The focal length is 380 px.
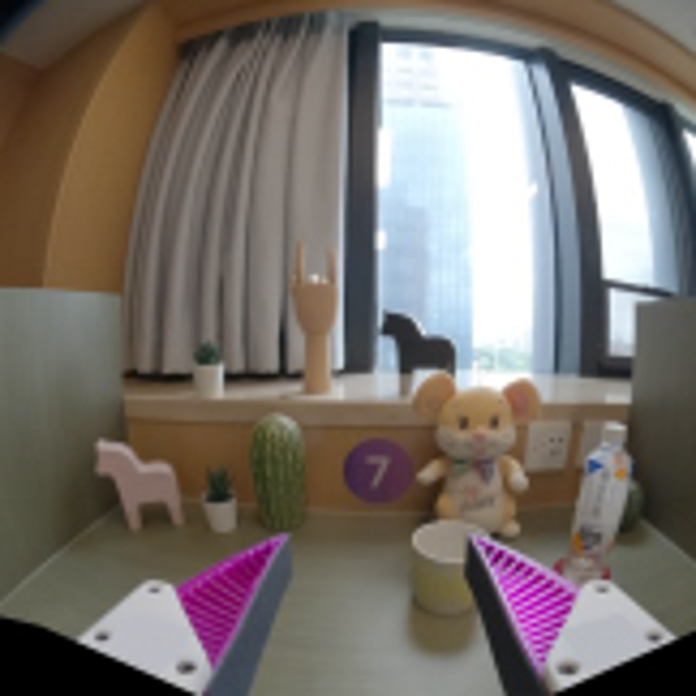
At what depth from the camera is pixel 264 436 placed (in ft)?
1.785

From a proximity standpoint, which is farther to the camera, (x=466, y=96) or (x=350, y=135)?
(x=466, y=96)

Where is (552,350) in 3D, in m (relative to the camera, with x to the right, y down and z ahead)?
(0.744, -0.010, 1.238)

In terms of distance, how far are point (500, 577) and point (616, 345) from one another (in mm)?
1354

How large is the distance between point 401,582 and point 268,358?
2.018 feet

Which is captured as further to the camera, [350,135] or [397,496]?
[350,135]

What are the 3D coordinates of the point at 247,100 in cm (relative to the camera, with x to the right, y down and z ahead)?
(-32.0, -76.9, 93.3)

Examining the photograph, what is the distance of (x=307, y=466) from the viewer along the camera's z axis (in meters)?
0.619

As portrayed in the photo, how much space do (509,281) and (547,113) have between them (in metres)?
0.766

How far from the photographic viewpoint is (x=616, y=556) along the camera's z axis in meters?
0.383

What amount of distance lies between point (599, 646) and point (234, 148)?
3.770 ft

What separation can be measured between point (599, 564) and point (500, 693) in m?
0.223

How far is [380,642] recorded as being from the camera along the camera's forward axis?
30.1 centimetres

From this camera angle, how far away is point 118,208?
2.981ft

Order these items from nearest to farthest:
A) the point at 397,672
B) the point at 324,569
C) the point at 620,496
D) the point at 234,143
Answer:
the point at 397,672
the point at 620,496
the point at 324,569
the point at 234,143

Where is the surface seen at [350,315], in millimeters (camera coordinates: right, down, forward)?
(6, -97, 1119)

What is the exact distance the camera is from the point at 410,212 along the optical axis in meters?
1.237

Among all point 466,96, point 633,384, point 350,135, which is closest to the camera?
point 633,384

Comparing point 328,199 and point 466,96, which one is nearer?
point 328,199

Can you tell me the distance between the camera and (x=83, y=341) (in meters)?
0.531

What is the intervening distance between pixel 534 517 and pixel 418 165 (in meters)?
1.173

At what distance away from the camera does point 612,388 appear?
772 millimetres

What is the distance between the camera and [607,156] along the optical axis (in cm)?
110.7
